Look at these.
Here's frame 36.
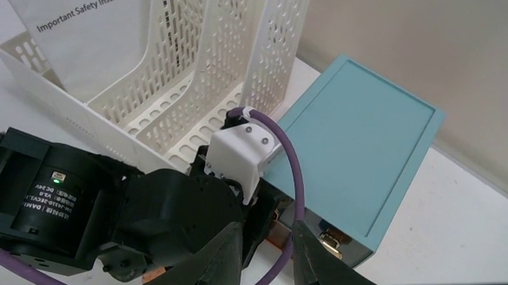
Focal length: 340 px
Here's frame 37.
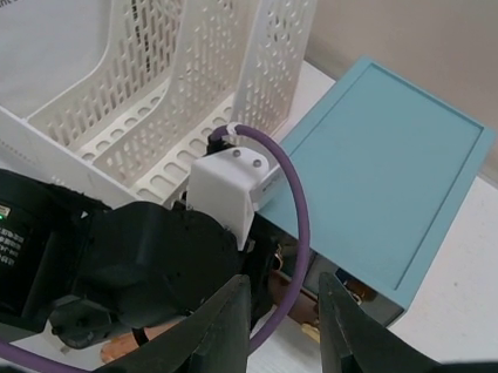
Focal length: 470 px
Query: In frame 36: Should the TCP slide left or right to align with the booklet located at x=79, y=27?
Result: left
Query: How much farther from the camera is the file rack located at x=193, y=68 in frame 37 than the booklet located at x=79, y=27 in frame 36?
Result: 8.3 cm
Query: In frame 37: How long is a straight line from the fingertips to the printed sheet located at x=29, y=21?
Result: about 43.2 cm
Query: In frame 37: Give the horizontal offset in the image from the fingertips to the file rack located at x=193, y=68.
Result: left 10.8 cm
